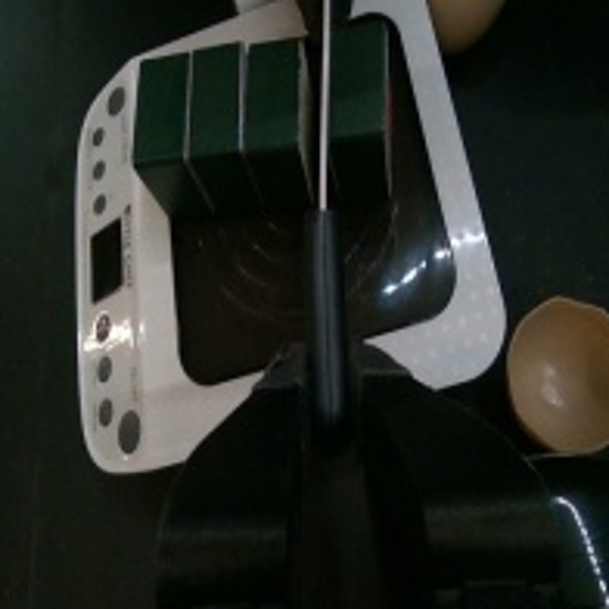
Point <259, 532> is how far from the camera in centimeters? A rough figure will do. Digits only.
7

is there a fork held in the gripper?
no, it's holding something with a black handle and a thin blade, like a knife.

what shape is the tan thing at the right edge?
round, like a bowl

camera to the spot located at <265, 104> longer than camera to point <514, 480>?
Yes

Say the depth of point <187, 551>. Answer in centimeters. A rough figure will do. Digits only.
7

In three-dimensional space, how far apart are the spot located at <265, 104> and the spot located at <430, 284> in centimeters? A rough figure will do. Digits only.
9

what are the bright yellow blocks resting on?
the blocks are actually dark green, and they're on a white-framed device with a dark center.

